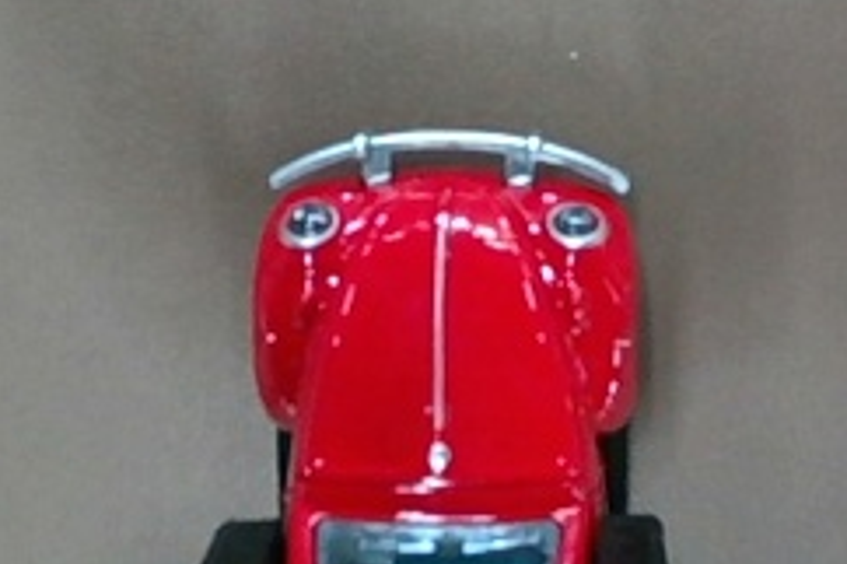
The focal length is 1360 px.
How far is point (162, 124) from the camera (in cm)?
17.3
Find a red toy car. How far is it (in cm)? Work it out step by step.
Pixel: (449, 296)
Endpoints: (285, 518), (600, 518)
Size in pixels = 600 − 285 = 315 px
Actual size ≈ 3.4 cm
Depth = focal length × actual size ÷ size in pixels = 1360 × 3.4 ÷ 315 = 14.7 cm
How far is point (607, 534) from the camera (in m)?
0.155
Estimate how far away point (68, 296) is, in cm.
17.5
